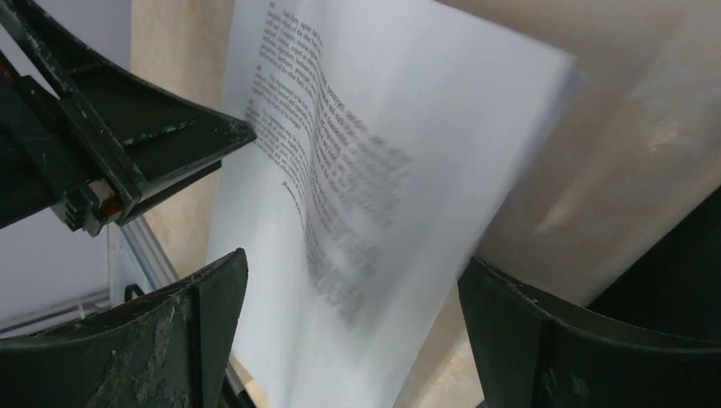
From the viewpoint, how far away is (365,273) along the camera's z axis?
0.19 m

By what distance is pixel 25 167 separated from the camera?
162 mm

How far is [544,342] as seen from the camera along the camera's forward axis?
3.12 inches

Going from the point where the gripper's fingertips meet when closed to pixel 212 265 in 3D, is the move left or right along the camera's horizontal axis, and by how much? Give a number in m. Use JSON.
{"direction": "left", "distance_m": 0.045}

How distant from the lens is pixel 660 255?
0.10 meters

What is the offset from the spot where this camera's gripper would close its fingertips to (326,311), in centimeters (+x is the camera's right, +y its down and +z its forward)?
(-1.6, 4.1, 6.7)

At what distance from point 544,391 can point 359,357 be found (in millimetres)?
138

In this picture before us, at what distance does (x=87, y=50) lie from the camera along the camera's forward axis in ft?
0.55

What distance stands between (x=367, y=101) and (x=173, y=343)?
0.12 metres

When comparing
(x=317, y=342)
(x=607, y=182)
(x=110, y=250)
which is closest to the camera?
(x=607, y=182)

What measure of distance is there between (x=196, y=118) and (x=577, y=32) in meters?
0.18

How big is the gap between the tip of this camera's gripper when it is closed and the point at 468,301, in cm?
4.8

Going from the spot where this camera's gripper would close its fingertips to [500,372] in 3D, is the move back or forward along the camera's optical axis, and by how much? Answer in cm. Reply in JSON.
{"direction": "back", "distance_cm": 4.5}

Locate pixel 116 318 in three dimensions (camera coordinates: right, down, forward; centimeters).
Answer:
(-5.4, 2.5, 8.1)

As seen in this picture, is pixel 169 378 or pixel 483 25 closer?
pixel 169 378

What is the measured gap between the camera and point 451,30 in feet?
0.43

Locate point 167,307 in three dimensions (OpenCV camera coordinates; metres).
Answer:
(-0.047, 0.024, 0.088)

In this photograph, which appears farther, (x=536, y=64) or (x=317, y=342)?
(x=317, y=342)

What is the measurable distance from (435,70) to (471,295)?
0.08m

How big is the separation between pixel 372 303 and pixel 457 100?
0.350 ft

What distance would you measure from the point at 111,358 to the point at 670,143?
0.14m

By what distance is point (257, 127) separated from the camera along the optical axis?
231mm

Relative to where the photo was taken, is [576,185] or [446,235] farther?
[446,235]

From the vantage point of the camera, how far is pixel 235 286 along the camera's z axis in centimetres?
13.3

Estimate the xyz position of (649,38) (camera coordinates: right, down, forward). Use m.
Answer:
(0.077, -0.045, 0.097)

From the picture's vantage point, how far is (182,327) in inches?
3.65

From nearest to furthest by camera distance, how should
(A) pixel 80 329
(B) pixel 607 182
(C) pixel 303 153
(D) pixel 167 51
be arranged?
(A) pixel 80 329, (B) pixel 607 182, (C) pixel 303 153, (D) pixel 167 51
